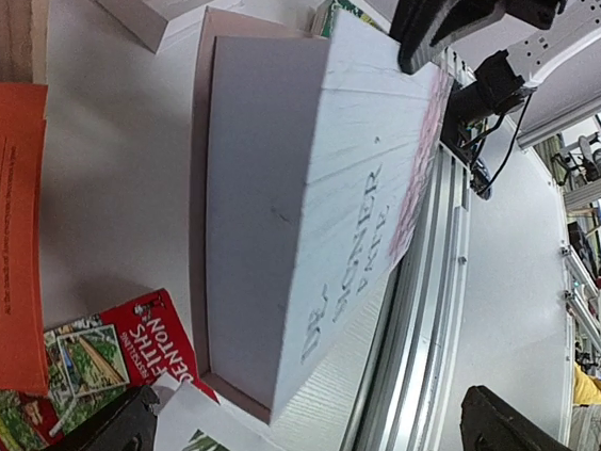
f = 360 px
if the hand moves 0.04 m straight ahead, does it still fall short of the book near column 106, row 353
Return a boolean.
true

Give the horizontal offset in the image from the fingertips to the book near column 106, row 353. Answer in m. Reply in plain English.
With respect to the gripper tips, the lateral displacement of the book near column 106, row 353 is 0.126 m left.

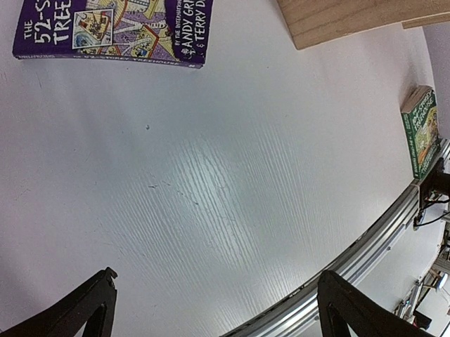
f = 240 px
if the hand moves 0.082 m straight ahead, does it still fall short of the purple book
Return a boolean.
true

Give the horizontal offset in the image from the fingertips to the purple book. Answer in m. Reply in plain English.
With respect to the gripper tips, the lateral displacement of the purple book is 0.051 m left.

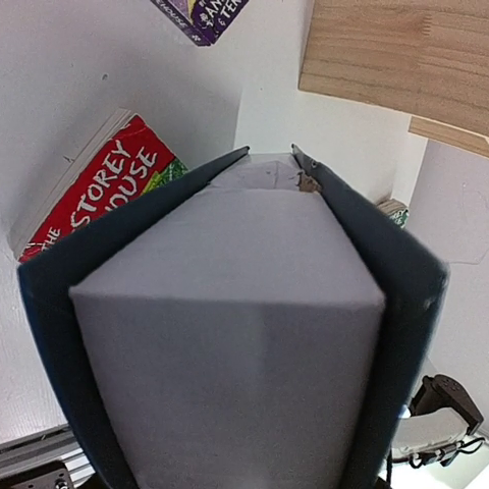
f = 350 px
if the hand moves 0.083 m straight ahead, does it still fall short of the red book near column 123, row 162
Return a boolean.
true

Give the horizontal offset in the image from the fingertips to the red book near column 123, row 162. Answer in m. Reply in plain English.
With respect to the gripper tips, the lateral displacement of the red book near column 123, row 162 is 0.080 m left.

